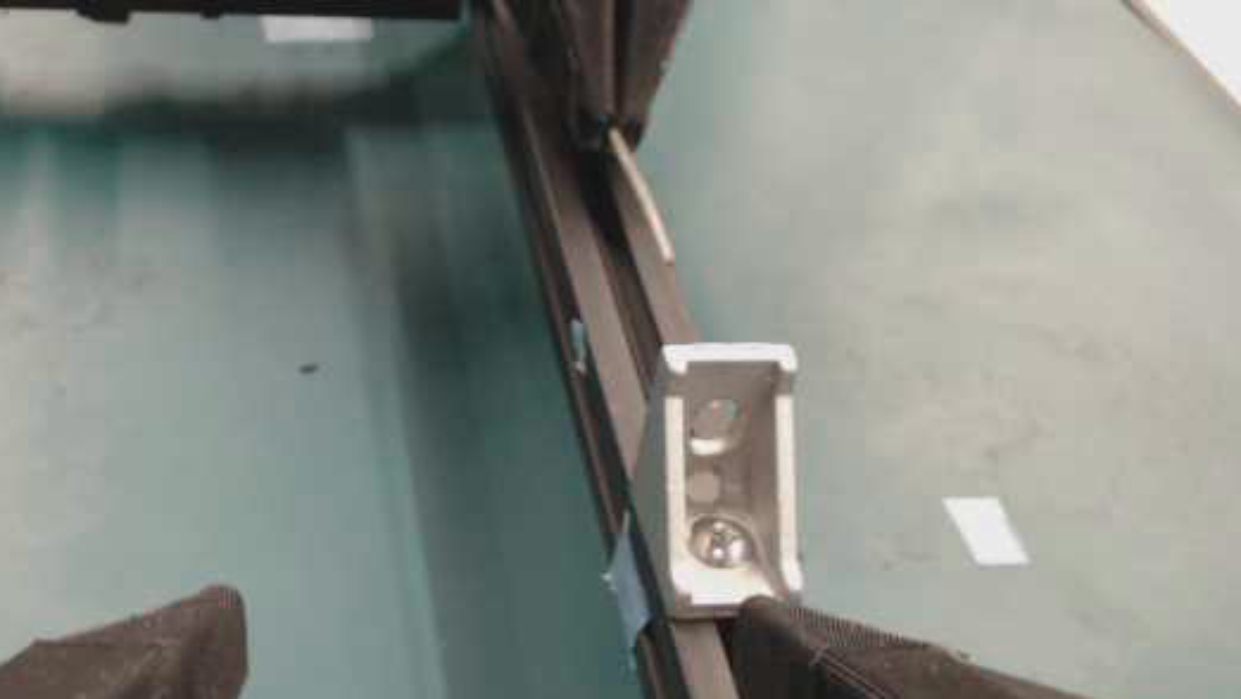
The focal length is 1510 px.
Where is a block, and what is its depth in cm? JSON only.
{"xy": [723, 476], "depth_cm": 22.7}
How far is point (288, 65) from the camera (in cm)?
39.5
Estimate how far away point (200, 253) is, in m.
0.333
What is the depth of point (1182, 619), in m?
0.274
